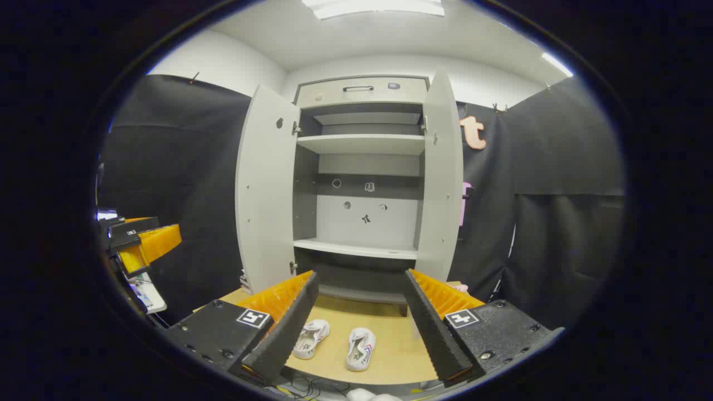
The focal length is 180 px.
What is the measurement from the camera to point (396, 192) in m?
0.810

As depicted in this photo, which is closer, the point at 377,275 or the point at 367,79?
the point at 367,79

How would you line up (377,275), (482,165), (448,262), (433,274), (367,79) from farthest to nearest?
(482,165)
(377,275)
(367,79)
(433,274)
(448,262)

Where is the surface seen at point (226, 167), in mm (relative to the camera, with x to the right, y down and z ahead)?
(-926, -299, 976)

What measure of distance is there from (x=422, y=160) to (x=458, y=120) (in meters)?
0.453

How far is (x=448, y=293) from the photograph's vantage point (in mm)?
96

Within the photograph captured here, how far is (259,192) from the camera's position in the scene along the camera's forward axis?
0.445 meters

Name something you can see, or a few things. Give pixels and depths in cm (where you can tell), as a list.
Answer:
- wood-grain counter (390, 357)
- grey shoe cabinet (365, 167): 83.1 cm

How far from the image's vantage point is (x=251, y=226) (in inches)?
16.34

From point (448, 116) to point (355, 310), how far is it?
813mm

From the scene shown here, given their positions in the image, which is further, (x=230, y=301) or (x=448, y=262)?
(x=230, y=301)

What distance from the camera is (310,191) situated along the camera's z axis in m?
0.797

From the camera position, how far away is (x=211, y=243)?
2.823 feet

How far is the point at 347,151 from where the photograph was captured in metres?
0.789

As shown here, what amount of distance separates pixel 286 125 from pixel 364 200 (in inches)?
20.14

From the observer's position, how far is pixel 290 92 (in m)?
1.338

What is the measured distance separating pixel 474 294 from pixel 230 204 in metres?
1.920

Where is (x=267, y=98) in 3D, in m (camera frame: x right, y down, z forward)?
(-0.270, -0.359, 0.385)
